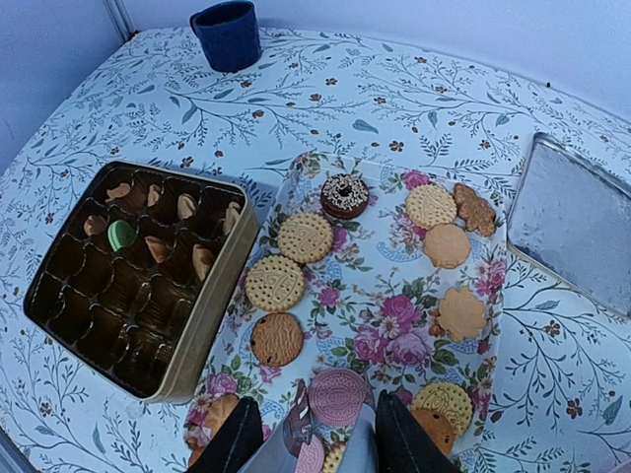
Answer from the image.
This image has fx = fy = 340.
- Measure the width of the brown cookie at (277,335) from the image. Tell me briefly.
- The true width of the brown cookie at (277,335) is 40 millimeters.
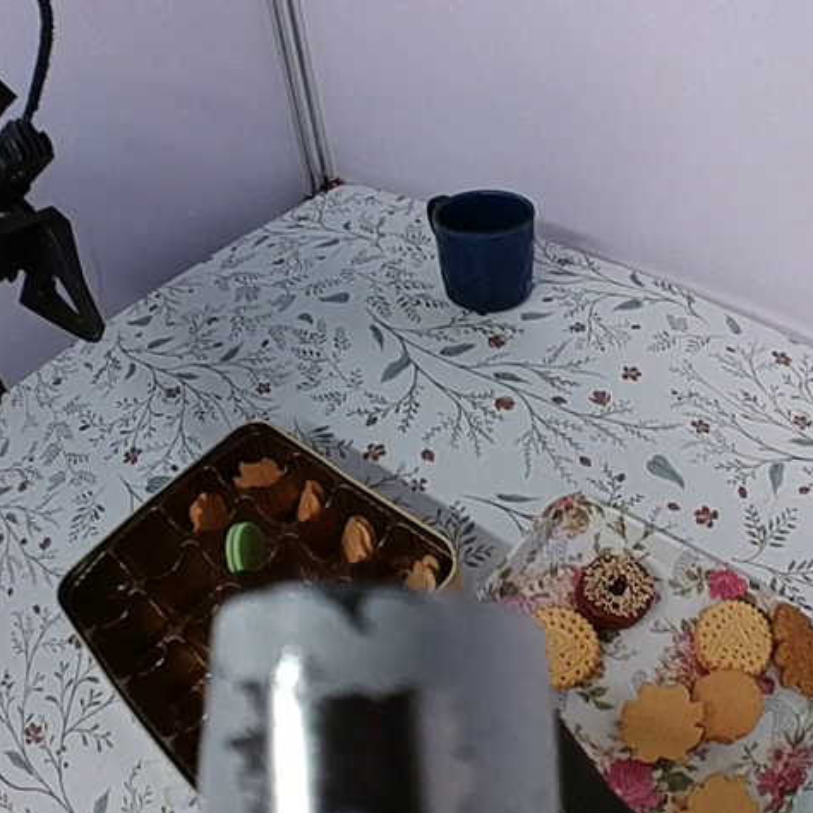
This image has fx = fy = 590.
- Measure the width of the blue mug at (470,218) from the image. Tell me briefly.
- The true width of the blue mug at (470,218) is 80 millimeters.
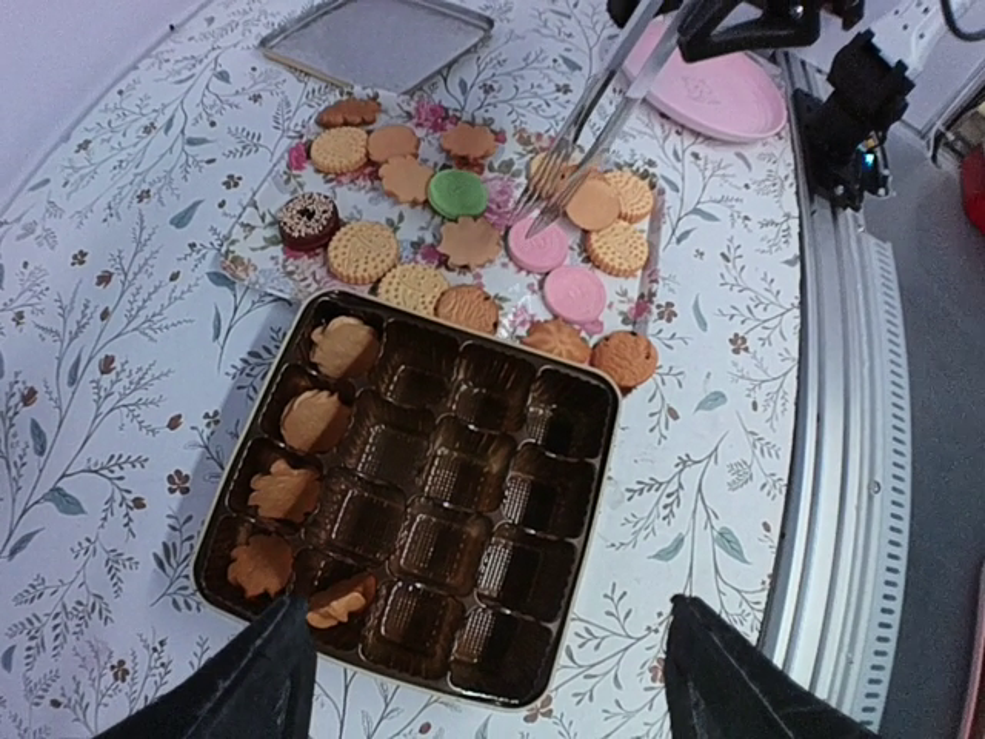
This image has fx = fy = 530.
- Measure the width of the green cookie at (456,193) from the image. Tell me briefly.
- The true width of the green cookie at (456,193) is 43 millimeters.
